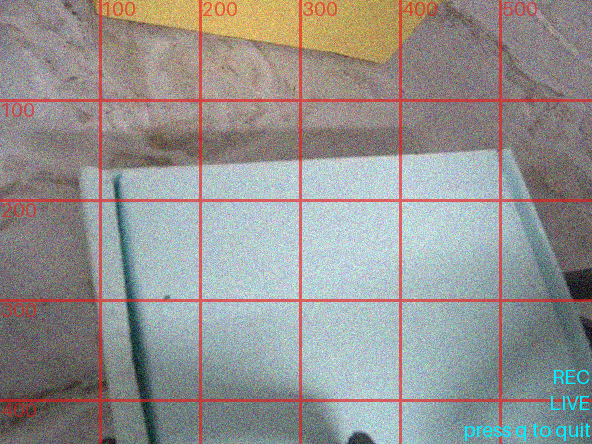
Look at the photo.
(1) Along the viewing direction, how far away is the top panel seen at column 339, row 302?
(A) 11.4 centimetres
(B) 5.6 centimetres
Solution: (A)
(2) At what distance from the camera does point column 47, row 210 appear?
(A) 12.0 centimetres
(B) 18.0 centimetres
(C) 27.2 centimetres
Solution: (A)
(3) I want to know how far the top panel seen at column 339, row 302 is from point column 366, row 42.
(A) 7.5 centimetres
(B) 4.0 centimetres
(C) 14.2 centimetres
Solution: (C)
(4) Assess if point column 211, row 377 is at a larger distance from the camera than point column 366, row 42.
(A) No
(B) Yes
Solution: (A)
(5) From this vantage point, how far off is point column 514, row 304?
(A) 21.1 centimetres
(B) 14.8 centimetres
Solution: (B)
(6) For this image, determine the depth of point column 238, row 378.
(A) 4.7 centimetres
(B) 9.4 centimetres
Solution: (B)
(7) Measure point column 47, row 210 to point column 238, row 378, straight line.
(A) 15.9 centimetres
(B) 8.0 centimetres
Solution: (B)
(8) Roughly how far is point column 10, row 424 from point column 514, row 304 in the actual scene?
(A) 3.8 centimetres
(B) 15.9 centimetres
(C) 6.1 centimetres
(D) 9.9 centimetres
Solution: (B)
